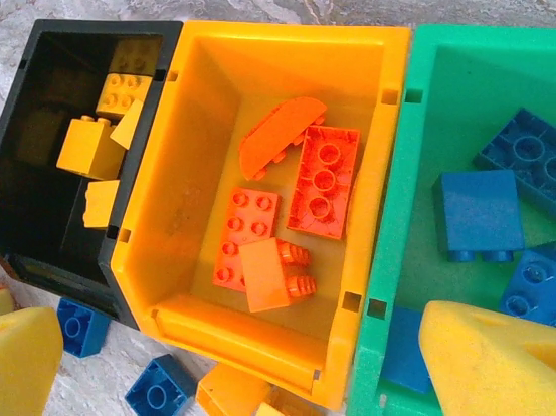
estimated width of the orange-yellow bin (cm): 11.8
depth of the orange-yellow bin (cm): 23.9
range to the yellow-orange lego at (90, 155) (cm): 28.0
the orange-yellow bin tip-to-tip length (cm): 17.7
